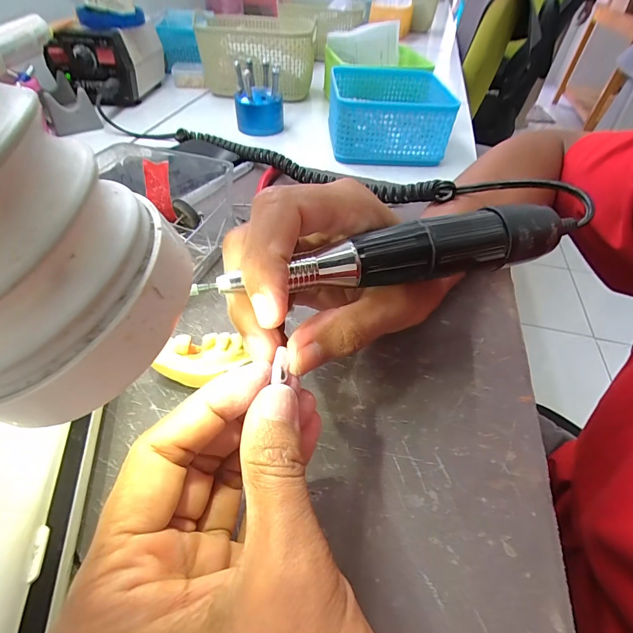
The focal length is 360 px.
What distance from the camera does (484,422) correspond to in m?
0.192

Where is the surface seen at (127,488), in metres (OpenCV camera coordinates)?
(-0.053, 0.049, 0.101)

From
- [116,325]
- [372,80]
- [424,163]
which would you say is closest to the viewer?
[116,325]

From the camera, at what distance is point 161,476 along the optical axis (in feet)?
0.345

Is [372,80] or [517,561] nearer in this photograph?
[517,561]

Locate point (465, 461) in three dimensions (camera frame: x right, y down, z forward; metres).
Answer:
(0.074, 0.073, 0.177)

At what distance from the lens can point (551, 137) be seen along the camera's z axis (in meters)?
0.300

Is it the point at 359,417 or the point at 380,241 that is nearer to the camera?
the point at 380,241

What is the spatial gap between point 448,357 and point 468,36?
1.107 meters

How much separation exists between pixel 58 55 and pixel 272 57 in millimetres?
261

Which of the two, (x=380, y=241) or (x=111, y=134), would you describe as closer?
(x=380, y=241)

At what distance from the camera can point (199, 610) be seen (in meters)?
0.087

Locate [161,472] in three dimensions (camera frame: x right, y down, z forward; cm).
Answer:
(-4.6, 4.6, 10.6)

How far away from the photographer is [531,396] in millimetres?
203

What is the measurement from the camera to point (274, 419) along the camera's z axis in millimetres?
118

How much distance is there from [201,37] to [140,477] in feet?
1.887

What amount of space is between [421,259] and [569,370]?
4.692ft

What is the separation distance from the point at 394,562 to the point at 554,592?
6.4 centimetres

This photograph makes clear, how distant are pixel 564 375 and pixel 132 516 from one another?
4.974 ft

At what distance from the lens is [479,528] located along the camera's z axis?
0.157m

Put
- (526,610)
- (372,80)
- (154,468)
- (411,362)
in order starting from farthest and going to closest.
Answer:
(372,80) → (411,362) → (526,610) → (154,468)

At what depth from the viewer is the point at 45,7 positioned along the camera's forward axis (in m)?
0.465

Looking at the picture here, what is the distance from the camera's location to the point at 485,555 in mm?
150
